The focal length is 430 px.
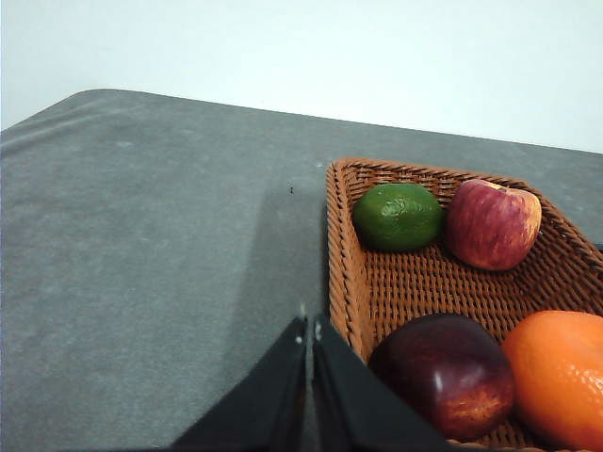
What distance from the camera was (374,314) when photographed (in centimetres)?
29.9

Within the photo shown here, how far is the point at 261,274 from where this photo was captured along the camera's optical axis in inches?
13.37

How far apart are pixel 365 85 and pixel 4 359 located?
0.610m

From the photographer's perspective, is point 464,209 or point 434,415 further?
point 464,209

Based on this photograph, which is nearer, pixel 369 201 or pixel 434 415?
pixel 434 415

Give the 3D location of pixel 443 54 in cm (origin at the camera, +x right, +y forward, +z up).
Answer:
(20.4, 67.5, 26.9)

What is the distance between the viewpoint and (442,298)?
32.6 cm

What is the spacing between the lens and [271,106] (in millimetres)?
722

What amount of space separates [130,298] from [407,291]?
201 mm

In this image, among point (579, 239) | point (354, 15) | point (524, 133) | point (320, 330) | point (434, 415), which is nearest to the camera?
point (320, 330)

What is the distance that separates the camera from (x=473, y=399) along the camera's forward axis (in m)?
0.189

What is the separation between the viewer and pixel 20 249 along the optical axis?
1.073ft

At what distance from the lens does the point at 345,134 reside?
0.669 meters

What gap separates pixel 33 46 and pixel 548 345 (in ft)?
2.638

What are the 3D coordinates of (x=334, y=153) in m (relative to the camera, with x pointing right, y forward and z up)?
(0.028, 0.591, 0.099)

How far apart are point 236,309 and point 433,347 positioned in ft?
0.494

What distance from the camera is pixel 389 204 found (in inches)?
13.49

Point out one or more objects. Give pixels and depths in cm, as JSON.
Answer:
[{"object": "green fruit", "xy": [399, 215], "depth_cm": 34.2}, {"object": "apple", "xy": [491, 224], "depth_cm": 32.9}, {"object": "orange fruit", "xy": [558, 375], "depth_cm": 20.6}]
